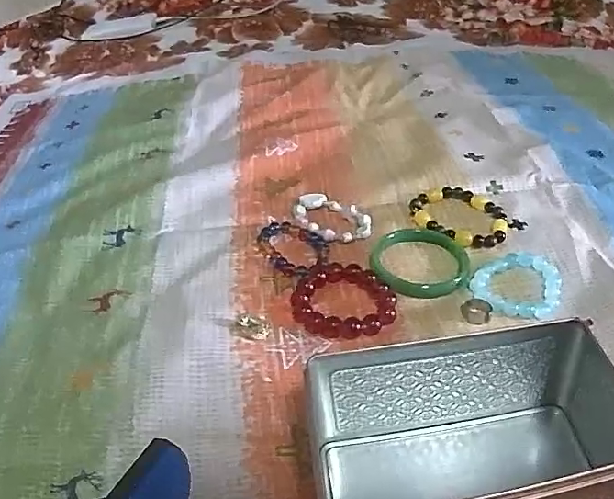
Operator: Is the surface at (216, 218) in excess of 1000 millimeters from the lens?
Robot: No
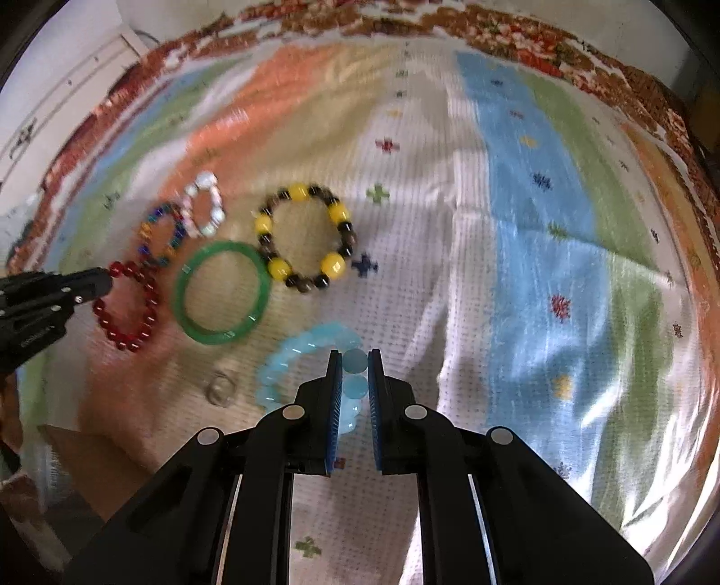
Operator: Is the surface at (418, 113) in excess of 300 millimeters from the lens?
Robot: No
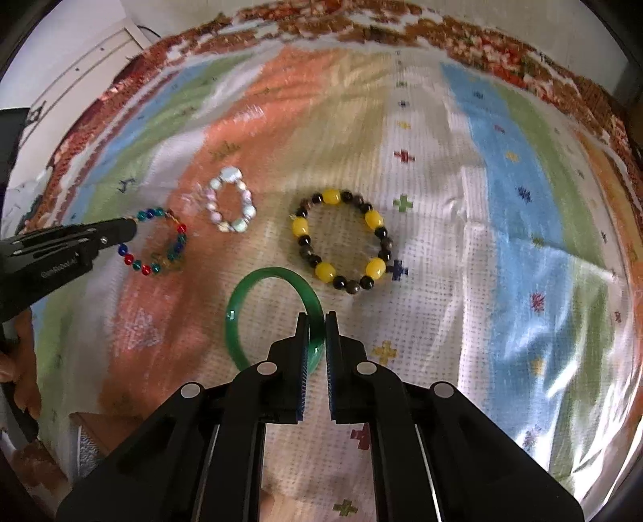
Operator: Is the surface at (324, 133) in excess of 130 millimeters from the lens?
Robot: Yes
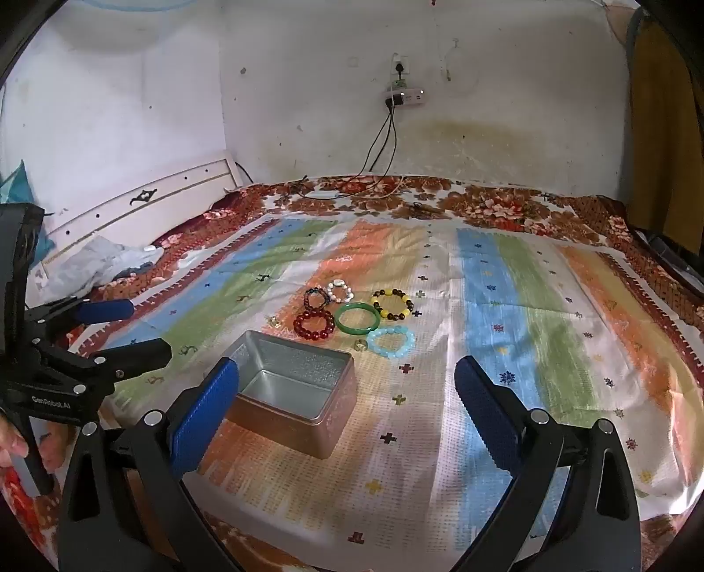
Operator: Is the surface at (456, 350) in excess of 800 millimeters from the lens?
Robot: No
